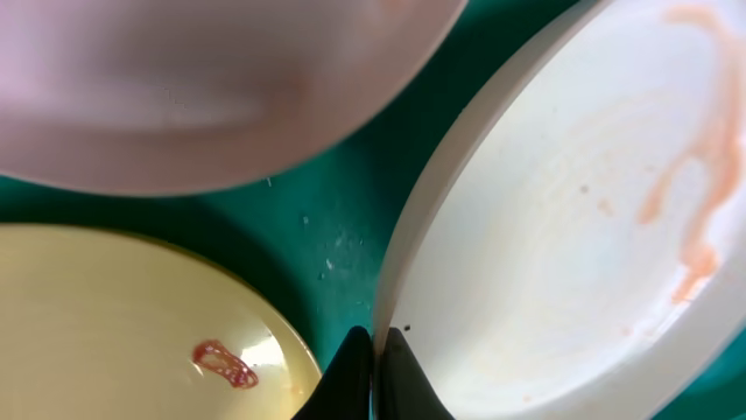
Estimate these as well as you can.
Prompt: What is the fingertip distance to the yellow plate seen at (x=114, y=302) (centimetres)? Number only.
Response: 10.6

